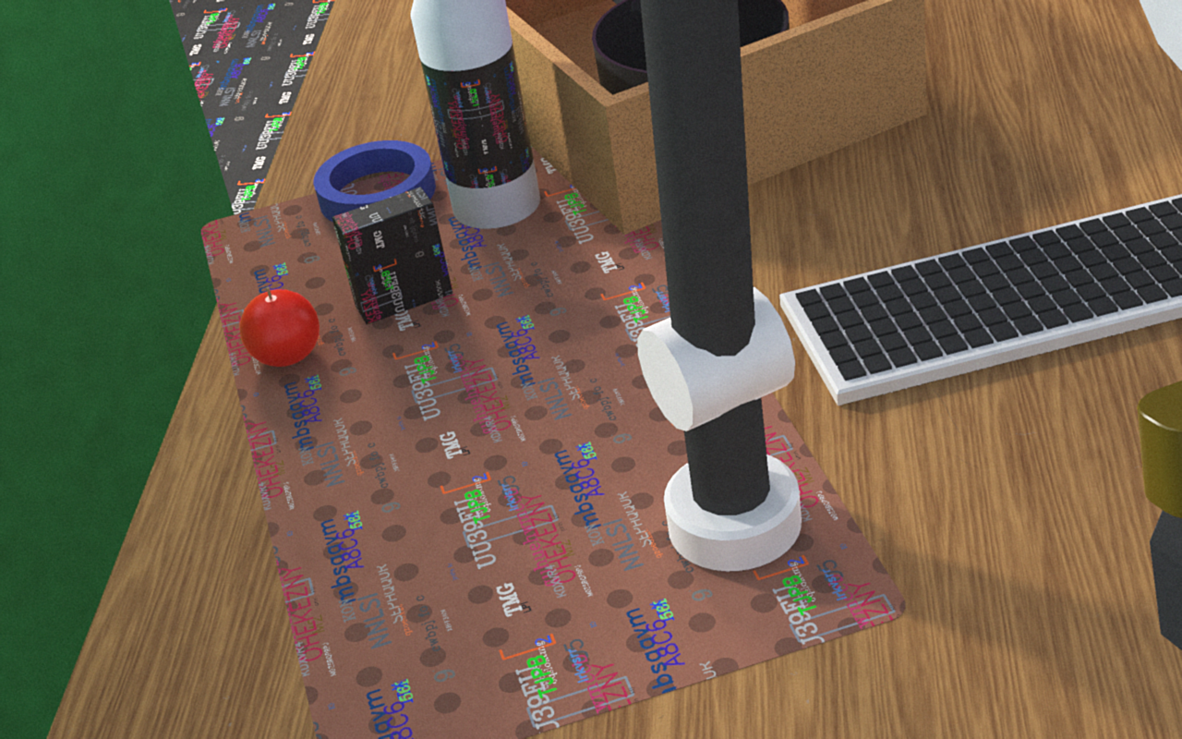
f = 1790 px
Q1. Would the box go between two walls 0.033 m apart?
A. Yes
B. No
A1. B

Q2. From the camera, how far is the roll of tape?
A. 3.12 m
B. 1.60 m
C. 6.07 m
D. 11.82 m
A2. B

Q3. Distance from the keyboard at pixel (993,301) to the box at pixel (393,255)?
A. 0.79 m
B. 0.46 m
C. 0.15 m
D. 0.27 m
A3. B

